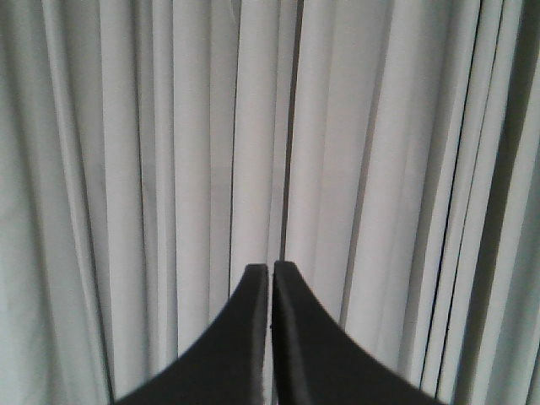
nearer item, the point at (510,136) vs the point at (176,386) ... the point at (176,386)
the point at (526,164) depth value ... 773 mm
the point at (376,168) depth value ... 781 mm
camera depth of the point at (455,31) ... 727 mm
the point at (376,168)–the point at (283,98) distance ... 217 mm
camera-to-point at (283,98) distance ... 787 mm
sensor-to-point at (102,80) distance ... 738 mm
